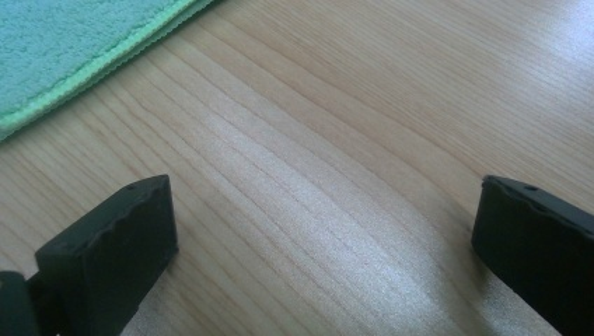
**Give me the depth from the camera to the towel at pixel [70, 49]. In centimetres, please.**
12.7

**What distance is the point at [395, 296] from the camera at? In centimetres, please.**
9.0

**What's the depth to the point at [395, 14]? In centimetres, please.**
14.4

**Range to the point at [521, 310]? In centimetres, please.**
8.8

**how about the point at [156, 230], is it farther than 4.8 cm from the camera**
yes

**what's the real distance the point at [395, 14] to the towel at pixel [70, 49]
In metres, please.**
0.144

